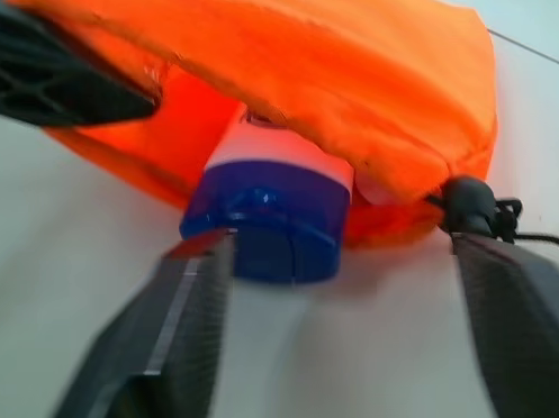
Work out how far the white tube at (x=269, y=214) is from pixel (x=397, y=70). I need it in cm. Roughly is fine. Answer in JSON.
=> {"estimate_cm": 5}
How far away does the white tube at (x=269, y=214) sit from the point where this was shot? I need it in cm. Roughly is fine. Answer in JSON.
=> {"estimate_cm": 12}
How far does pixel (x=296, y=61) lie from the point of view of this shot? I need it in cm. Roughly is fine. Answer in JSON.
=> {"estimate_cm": 11}
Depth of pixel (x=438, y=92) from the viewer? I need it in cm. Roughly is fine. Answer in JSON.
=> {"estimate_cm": 13}
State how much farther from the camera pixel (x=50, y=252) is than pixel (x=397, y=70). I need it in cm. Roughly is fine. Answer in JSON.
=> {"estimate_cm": 4}
